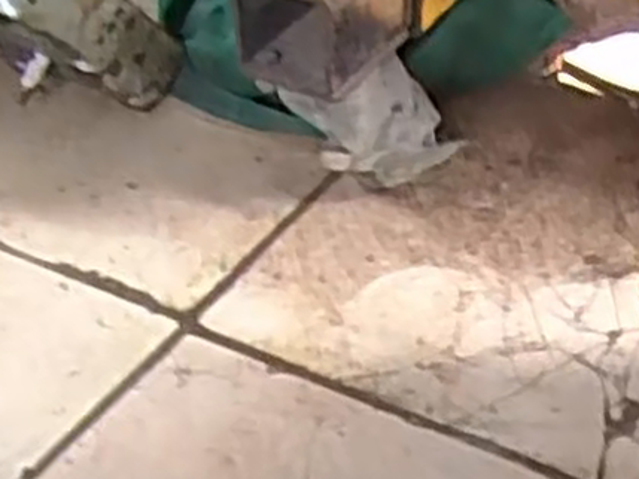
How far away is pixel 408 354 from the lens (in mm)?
625

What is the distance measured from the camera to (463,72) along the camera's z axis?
30.69 inches

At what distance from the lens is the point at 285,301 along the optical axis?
656mm

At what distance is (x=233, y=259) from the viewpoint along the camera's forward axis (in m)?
0.685

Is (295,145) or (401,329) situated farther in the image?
(295,145)

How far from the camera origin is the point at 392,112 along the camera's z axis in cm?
69.0

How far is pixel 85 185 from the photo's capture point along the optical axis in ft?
2.426

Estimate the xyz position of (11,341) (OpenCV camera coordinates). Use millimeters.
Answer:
(-163, 54, 638)

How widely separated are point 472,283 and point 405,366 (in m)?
0.077

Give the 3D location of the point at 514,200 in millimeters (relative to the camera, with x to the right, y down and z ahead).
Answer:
(124, -25, 730)

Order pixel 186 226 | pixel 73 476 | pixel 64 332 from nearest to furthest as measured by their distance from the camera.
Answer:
pixel 73 476 → pixel 64 332 → pixel 186 226

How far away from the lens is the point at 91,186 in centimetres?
73.7

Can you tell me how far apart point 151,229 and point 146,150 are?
7.7cm

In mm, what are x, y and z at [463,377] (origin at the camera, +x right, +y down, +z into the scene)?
(76, 72, 608)

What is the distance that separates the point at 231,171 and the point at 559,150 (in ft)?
0.723

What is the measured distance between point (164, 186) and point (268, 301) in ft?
0.426

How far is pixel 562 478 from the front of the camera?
0.551m

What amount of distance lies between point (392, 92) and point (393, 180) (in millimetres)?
59

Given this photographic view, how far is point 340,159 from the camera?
69.3 centimetres

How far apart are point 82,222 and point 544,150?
0.304 metres

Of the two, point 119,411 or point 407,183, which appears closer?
point 119,411

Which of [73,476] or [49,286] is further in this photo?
[49,286]

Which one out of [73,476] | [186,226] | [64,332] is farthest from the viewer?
[186,226]
